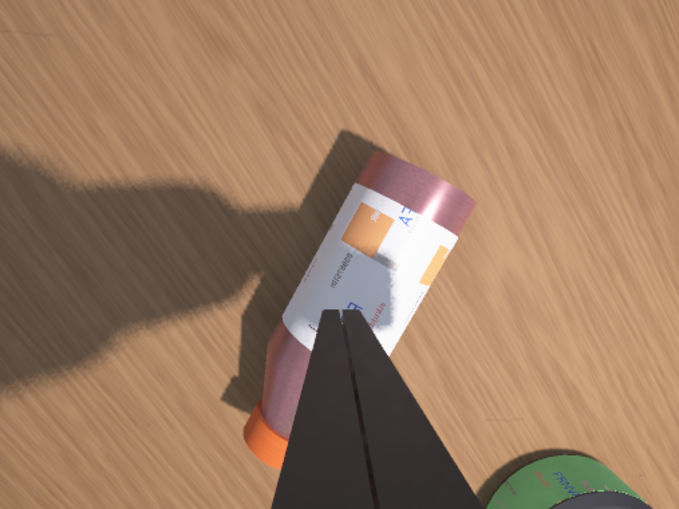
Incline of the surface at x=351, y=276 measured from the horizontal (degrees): 32 deg
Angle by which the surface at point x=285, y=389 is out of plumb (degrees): 48 deg
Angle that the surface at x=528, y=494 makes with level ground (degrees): 90 deg
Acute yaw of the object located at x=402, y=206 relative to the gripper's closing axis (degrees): 62 deg
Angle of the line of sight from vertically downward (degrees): 16 deg
